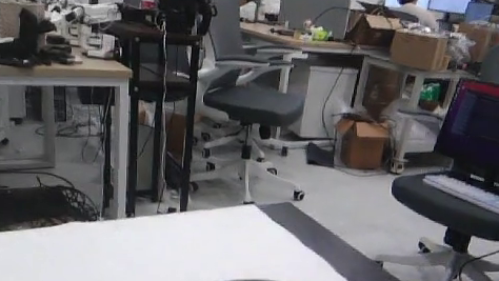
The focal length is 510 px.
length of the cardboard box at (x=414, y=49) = 0.33 m.
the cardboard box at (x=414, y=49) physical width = 0.19 m.
